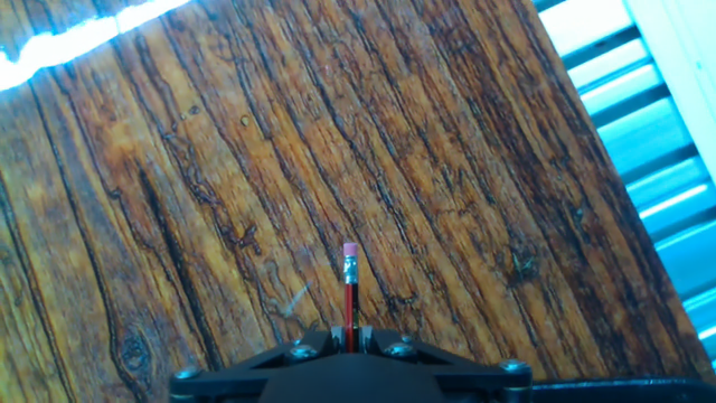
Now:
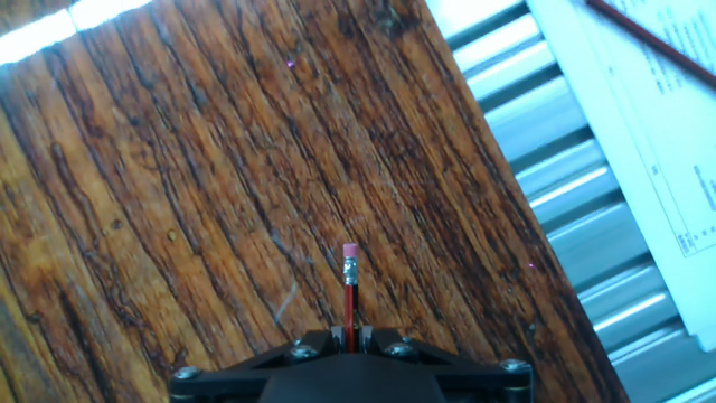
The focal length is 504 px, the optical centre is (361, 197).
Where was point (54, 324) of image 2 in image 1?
[133, 200]
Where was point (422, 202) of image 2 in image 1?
[476, 93]
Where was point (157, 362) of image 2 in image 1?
[227, 237]
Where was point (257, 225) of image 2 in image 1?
[323, 114]
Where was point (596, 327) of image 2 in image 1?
[638, 212]
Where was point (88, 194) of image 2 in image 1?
[169, 82]
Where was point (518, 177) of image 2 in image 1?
[567, 72]
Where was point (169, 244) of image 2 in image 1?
[242, 129]
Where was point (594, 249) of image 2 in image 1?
[637, 139]
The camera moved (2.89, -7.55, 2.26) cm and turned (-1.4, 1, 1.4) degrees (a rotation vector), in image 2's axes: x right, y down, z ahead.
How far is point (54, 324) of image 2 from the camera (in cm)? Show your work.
Match in image 1: (133, 200)
Lens distortion: small
Corrected for the turn = (133, 200) rotated by (1.4, -1, -1.4) degrees = (122, 193)
Parallax in y = 193 - 324 = -131 px
Pixels from centre = 193 - 197 = -4 px
Depth = (focal length · move down - pixels from centre · move ahead) / parallax = (504 · (-7.55) - (-4) · 2.26) / (-131) = (-3805.2 - (-9.04)) / (-131) = -3796.16 / (-131) = 29.0 cm
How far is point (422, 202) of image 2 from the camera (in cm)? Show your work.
Match in image 1: (476, 93)
Lens distortion: small
Corrected for the turn = (476, 93) rotated by (1.4, -1, -1.4) degrees = (465, 78)
Parallax in y = 78 - 202 = -124 px
Pixels from centre = 78 - 197 = -119 px
Depth = (focal length · move down - pixels from centre · move ahead) / parallax = (504 · (-7.55) - (-119) · 2.26) / (-124) = (-3805.2 - (-268.94)) / (-124) = -3536.26 / (-124) = 28.5 cm
